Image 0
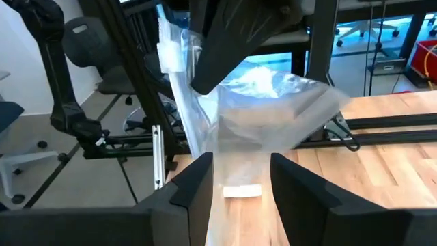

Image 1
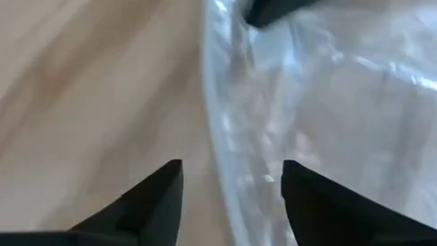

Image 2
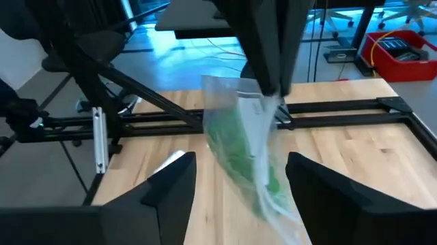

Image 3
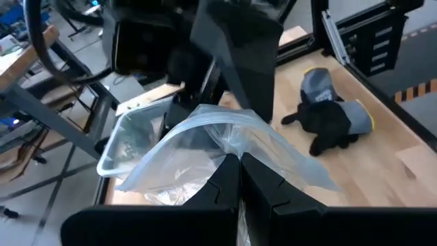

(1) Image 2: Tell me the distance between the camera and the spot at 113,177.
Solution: around 494 millimetres
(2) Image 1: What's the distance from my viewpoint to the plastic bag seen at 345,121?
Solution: around 144 millimetres
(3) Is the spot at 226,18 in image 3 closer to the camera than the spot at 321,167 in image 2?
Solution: no
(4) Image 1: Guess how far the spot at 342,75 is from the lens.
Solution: around 150 millimetres
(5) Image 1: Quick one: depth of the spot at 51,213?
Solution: around 111 millimetres
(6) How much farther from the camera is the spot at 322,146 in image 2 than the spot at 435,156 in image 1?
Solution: 364 millimetres
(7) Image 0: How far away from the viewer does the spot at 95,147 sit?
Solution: around 617 millimetres
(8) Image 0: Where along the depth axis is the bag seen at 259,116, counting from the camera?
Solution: around 151 millimetres
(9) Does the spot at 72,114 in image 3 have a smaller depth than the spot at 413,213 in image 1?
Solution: no
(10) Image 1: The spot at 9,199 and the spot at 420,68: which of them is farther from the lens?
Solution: the spot at 420,68
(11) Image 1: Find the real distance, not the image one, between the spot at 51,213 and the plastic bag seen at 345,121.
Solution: around 136 millimetres
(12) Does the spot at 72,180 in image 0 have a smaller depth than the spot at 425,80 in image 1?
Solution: no
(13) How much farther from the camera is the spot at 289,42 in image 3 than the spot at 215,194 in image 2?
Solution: 265 millimetres
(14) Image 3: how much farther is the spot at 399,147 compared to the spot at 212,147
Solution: around 281 millimetres
